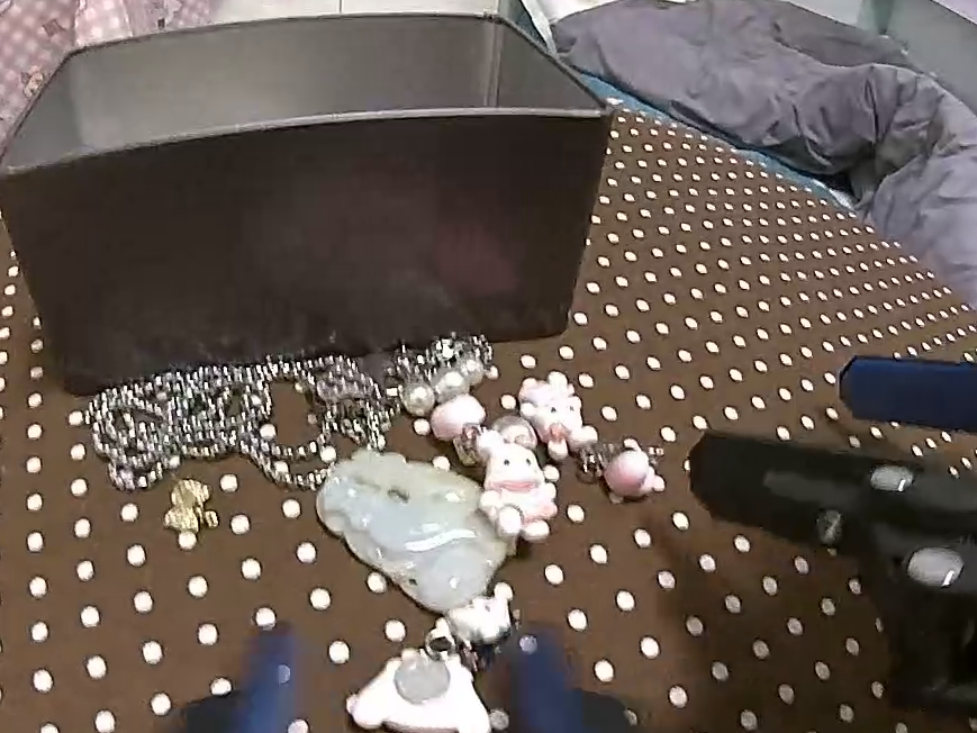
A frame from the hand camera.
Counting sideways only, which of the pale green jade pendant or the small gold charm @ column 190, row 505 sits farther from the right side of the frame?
the small gold charm
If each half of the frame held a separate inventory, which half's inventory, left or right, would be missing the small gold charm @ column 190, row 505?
right
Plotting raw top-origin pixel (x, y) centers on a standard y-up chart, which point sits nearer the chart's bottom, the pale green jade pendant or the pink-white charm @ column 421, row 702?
the pale green jade pendant
